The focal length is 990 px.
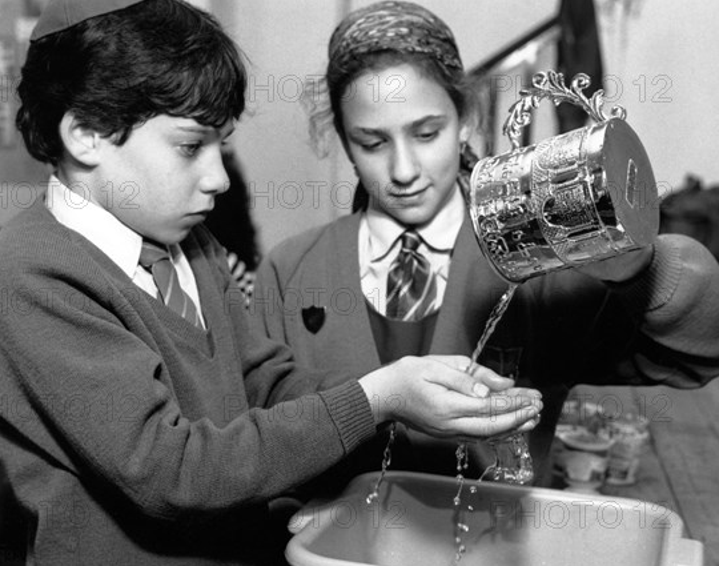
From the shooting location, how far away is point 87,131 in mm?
1037

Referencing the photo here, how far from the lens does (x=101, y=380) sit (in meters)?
0.89

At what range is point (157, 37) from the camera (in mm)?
1052

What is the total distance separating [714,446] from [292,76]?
1.84 m

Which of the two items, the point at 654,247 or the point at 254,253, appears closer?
the point at 654,247

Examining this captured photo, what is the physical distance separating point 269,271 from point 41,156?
0.39 m

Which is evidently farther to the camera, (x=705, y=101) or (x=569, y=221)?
(x=705, y=101)

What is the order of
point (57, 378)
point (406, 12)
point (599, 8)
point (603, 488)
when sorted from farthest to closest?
point (599, 8) → point (603, 488) → point (406, 12) → point (57, 378)

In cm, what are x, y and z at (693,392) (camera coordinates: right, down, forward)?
(98, 32, 292)

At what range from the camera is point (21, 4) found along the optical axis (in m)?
2.80

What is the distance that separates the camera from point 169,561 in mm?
998

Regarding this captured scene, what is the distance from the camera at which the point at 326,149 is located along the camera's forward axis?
5.03 ft

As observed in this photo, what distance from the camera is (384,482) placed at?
3.43 ft

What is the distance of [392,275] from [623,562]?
1.61 ft

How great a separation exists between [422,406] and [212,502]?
0.22 m

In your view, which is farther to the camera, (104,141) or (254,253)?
(254,253)

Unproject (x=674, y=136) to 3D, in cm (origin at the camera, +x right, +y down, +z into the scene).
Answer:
(193, -90, 604)

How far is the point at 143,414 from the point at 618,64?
5176 mm

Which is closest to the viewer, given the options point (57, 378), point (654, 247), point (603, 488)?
point (57, 378)

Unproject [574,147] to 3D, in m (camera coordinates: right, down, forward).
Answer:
(0.20, -0.12, 0.90)

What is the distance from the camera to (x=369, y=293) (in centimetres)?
132

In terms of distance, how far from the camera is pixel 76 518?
97cm

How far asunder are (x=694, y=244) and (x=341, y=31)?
552mm
